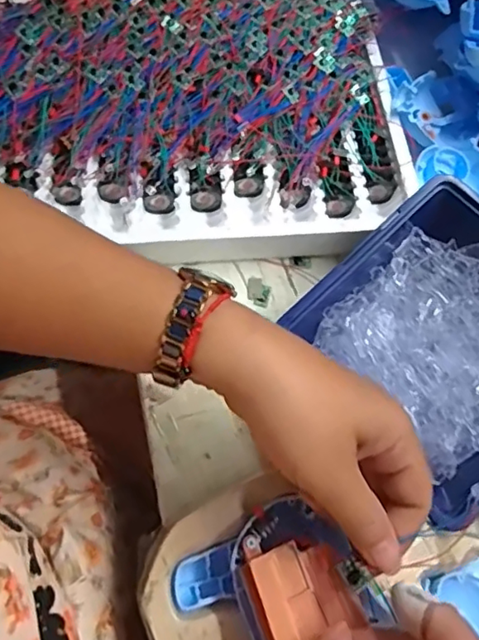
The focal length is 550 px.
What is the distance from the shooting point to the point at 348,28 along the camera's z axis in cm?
41.8

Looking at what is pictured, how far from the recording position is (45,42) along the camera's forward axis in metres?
0.40

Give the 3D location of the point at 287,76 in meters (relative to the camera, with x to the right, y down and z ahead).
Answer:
(0.038, -0.189, 0.400)

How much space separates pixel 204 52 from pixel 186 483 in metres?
0.31

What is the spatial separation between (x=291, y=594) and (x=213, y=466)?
0.10 metres

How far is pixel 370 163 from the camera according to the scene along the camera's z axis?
408 mm

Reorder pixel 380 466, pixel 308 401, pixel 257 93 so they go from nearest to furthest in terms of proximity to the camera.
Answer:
1. pixel 308 401
2. pixel 380 466
3. pixel 257 93

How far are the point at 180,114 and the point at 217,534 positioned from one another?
0.905 ft

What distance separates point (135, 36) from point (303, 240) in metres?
0.21

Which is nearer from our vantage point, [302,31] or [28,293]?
[28,293]

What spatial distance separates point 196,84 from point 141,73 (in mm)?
44

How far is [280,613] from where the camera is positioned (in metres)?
0.28

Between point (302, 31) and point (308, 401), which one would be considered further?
point (302, 31)

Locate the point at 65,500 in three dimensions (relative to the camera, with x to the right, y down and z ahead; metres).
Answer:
(-0.101, 0.100, 0.355)

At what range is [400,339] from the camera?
36.8 centimetres

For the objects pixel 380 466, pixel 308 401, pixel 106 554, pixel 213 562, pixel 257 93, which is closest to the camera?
pixel 308 401

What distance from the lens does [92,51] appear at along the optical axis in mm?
400

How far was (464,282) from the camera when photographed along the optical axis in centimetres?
36.7

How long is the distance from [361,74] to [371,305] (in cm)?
19.4

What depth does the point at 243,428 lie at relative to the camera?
375 millimetres

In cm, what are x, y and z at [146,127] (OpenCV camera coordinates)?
(-6.9, -14.4, 39.2)

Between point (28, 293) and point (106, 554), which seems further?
point (106, 554)

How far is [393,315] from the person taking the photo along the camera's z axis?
1.214 ft
